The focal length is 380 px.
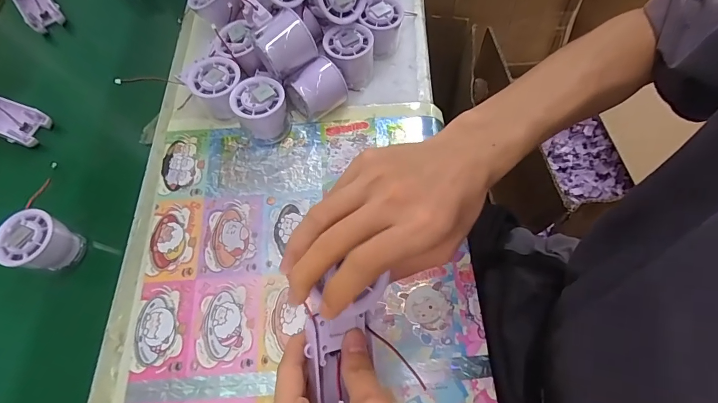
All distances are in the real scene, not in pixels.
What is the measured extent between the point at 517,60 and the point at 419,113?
1.772 ft

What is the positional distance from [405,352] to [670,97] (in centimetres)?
32.3

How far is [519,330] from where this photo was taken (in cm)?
45.3

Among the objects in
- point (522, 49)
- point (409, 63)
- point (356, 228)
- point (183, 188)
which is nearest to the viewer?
point (356, 228)

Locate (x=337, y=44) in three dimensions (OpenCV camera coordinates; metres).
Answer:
(-0.025, -0.183, 0.437)

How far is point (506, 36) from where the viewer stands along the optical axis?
2.661ft

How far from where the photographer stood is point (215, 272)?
0.39m

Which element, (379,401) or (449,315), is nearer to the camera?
(379,401)

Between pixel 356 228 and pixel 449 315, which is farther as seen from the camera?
pixel 449 315

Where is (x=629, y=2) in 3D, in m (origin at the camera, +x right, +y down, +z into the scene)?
(0.665, -0.490, 0.922)

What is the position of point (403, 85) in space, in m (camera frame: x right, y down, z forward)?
(0.056, -0.148, 0.478)

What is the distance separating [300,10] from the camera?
457 millimetres

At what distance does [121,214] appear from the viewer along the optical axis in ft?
1.77

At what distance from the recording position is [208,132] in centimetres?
45.3

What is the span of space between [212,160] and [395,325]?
277 millimetres

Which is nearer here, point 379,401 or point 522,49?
point 379,401

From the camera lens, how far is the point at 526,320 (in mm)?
455

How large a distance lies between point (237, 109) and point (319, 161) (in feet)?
0.34

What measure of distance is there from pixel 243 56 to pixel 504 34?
0.61m

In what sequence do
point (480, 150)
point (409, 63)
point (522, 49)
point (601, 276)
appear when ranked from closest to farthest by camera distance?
point (480, 150)
point (601, 276)
point (409, 63)
point (522, 49)

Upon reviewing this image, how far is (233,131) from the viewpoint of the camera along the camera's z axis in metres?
0.45

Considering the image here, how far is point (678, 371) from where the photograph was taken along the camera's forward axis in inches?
9.69

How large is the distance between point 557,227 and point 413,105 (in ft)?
1.03
